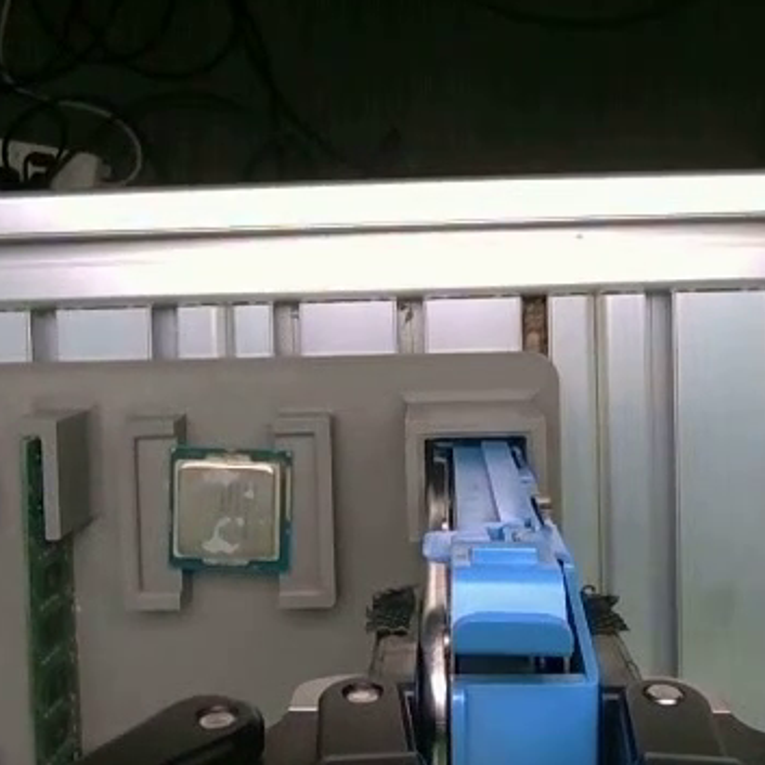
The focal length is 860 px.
**Moving leftward in the image from the disk, is the gripper heading toward or away from the square metal-capped processor?
[a] away from [b] toward**
b

**Would a depth camera at this viewpoint give the disk a lesser depth reading than the square metal-capped processor?
[a] no [b] yes**
b

**If the camera photo were rotated 180 degrees, which side of the disk would the square metal-capped processor appear on: left or right?
[a] right [b] left**
a

**With a depth crop keeping only points farther than some threshold, which of the disk or the square metal-capped processor could be kept while the other is removed?
[a] the square metal-capped processor [b] the disk**
a

